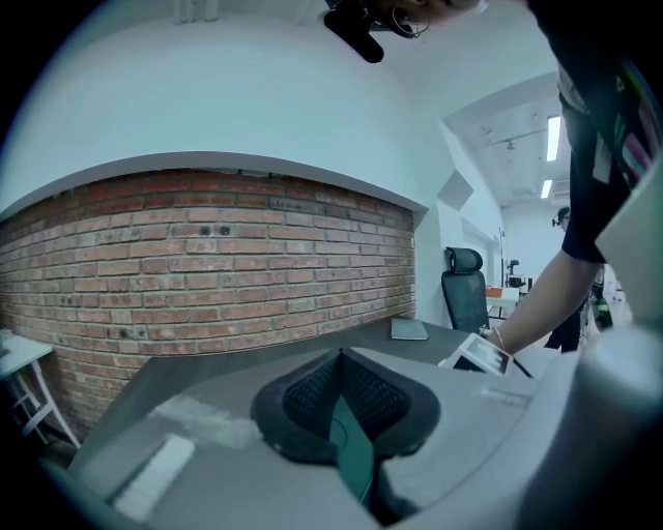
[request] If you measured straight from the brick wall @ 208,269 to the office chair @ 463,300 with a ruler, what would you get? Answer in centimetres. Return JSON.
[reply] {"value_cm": 126.5}
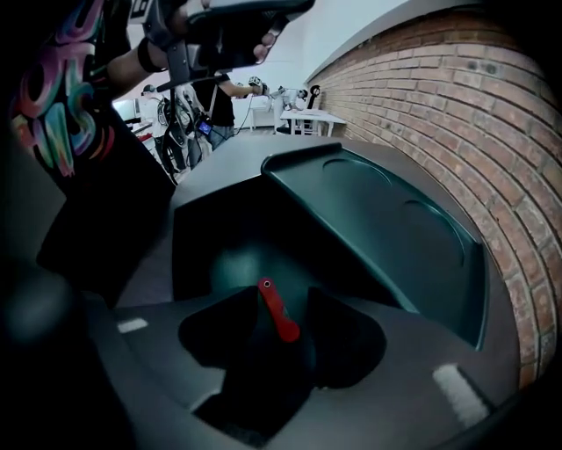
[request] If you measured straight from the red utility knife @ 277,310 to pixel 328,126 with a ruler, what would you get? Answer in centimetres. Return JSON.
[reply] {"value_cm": 143.0}
